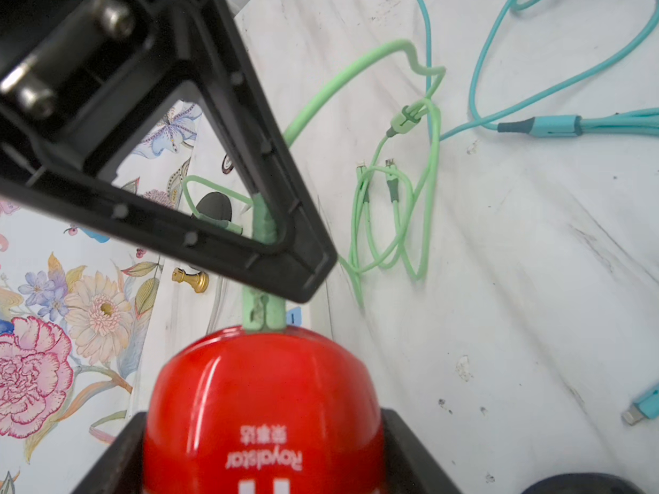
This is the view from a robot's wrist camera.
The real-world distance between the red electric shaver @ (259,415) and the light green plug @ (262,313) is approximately 23 millimeters.
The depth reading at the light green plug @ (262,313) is 85 millimeters.
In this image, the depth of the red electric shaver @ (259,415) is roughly 68 millimeters.
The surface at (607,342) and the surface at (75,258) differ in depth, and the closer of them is the surface at (607,342).
